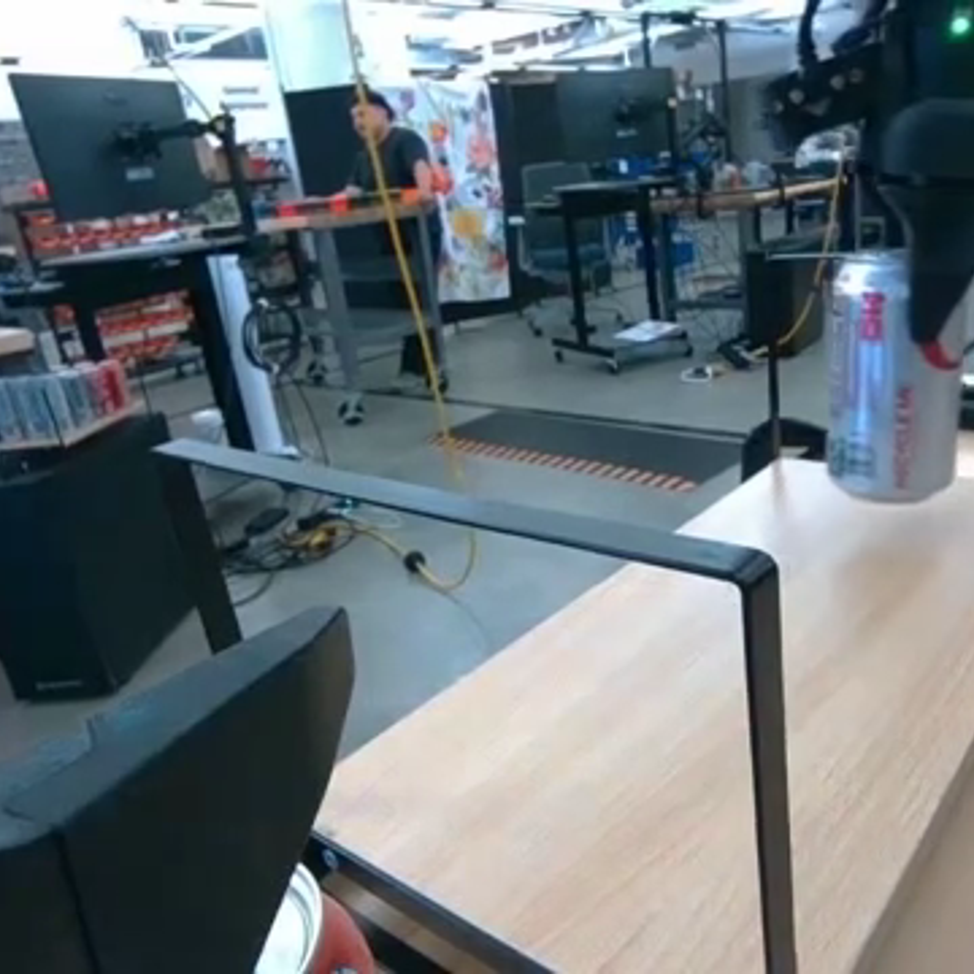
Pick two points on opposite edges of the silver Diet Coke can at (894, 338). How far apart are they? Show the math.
Actual span ~ 12.5 cm
Edge pixels: (894, 250), (894, 501)
Apparent span = 501 - 250 = 251 px
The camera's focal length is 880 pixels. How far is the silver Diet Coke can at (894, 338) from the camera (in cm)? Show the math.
Depth = focal length * actual span / apparent span = 880 * 12.5 / 251 = 43.8 cm
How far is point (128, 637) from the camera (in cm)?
228.6
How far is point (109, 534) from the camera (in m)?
2.260
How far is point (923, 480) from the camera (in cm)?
44.4
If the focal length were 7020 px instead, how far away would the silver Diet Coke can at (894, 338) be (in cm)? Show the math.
Depth = focal length * actual span / apparent span = 7020 * 12.5 / 251 = 349.6 cm
